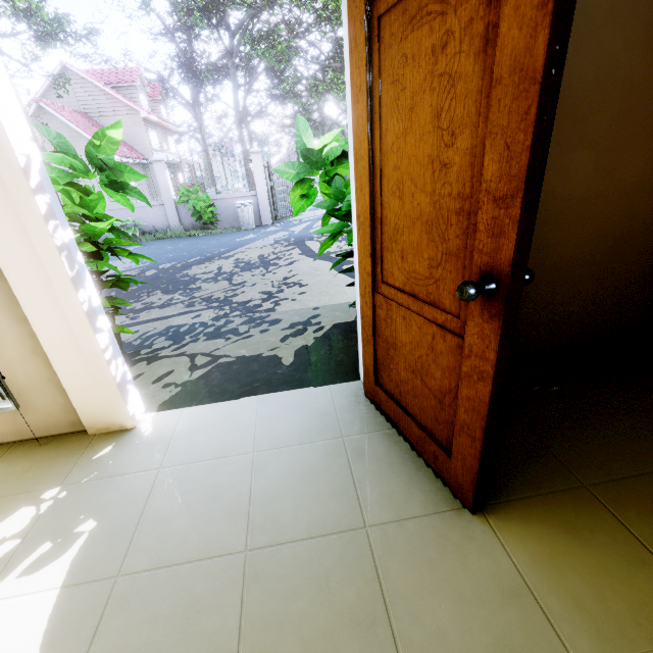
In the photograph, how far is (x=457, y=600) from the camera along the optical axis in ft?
3.68

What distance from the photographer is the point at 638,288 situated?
2.22 m

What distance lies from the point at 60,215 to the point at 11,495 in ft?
4.77

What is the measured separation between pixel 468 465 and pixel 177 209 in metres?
13.1

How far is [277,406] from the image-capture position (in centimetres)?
214

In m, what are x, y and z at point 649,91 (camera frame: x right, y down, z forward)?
(1.69, -1.23, 1.70)

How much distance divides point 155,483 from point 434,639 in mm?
1385

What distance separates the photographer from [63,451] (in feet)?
6.34

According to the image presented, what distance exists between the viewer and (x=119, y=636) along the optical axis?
1.11 m

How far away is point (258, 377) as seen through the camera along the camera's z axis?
2.47 m

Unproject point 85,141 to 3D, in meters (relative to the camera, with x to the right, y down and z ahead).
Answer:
(-14.93, -11.46, 20.20)

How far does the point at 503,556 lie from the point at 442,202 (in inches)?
52.5

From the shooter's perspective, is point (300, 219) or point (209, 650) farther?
point (300, 219)

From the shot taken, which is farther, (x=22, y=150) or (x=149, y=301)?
(x=149, y=301)

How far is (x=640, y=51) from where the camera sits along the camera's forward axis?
1620 millimetres

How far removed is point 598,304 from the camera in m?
2.23

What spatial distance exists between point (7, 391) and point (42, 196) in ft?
3.79

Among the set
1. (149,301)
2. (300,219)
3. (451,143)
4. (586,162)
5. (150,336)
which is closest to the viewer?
(451,143)

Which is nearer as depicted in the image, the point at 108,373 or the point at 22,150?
the point at 22,150

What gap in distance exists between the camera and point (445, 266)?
1219 millimetres

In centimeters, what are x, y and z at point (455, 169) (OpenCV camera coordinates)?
(42, -51, 107)

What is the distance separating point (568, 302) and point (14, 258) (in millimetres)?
3194

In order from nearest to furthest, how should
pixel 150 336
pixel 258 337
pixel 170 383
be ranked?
pixel 170 383, pixel 258 337, pixel 150 336
